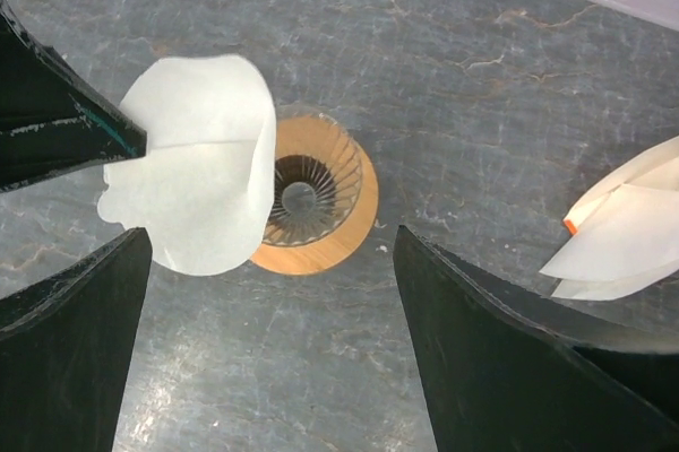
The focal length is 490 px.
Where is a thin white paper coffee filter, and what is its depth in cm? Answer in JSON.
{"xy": [196, 181], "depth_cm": 23.7}
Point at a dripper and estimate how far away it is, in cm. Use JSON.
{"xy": [360, 198], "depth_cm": 35.3}
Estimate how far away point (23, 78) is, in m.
0.187
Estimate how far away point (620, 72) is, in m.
0.503
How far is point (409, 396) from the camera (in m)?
0.448
